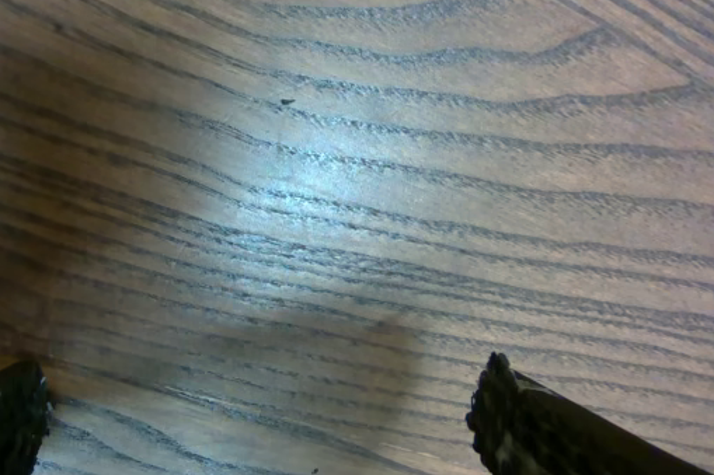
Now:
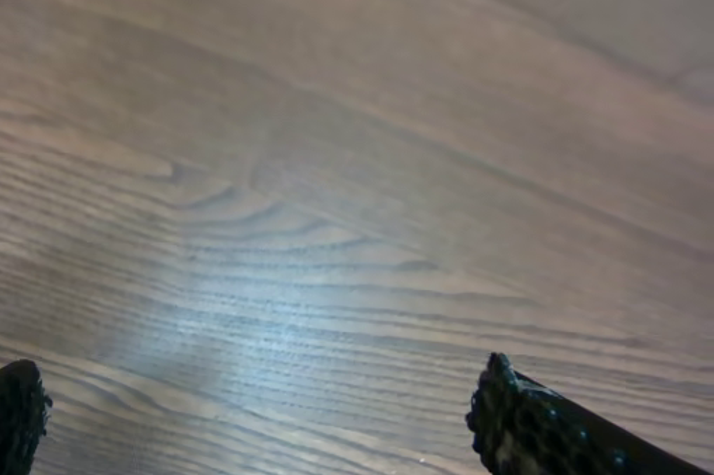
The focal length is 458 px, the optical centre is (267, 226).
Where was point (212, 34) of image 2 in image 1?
out of view
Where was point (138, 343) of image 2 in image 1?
[140, 316]
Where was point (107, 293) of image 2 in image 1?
[57, 188]
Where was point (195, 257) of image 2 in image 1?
[289, 102]
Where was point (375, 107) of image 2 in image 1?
out of view
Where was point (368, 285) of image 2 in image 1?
[666, 197]
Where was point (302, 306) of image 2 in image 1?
[522, 239]
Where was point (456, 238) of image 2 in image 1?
out of view
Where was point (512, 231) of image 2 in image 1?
out of view
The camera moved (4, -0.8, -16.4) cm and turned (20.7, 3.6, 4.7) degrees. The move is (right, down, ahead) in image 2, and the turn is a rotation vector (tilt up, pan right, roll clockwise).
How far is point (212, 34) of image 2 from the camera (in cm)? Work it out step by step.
Same point in image 1: out of view, so can't triangulate
Estimated depth ≈ 31.1 cm
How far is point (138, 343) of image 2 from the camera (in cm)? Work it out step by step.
Same point in image 1: (140, 316)
Lens distortion: small
With the camera's turn undone = (140, 316) rotated by (-20.7, -3.6, -4.7) degrees = (102, 529)
Parallax in y = 529 - 343 = 186 px
Pixels from centre = 529 - 226 = 303 px
Depth = (focal length · move down - pixels from centre · move ahead) / parallax = (458 · (-0.8) - 303 · (-16.4)) / 186 = (-366.4 - (-4969.2)) / 186 = 4602.8 / 186 = 24.7 cm
